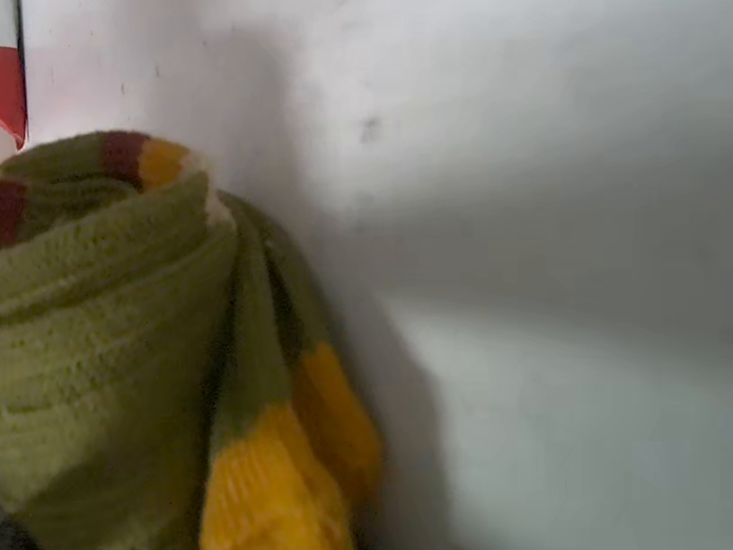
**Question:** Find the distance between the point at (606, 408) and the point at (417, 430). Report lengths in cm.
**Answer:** ~2.6cm

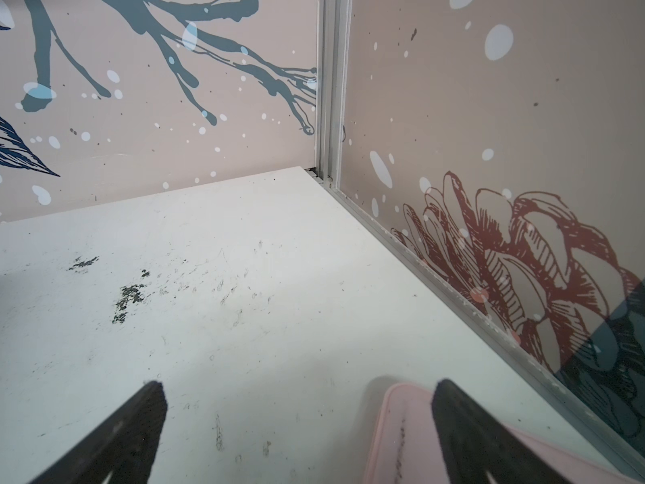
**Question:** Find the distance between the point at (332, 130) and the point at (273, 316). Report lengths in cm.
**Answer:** ~35.7cm

